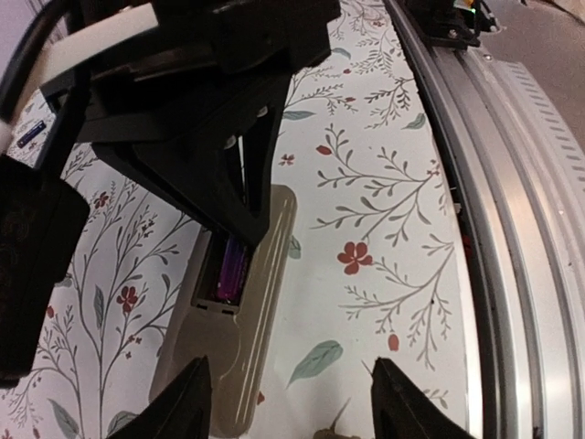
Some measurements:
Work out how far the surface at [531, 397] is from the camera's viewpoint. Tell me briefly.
Roughly 10.6 cm from the viewpoint.

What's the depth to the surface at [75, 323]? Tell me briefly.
Close to 15.4 cm.

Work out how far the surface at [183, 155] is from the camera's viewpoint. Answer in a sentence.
It's about 7.8 cm away.

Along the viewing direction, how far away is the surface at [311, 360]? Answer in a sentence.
Its depth is about 13.5 cm.

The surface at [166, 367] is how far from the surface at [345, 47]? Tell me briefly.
Estimated: 31.0 cm.

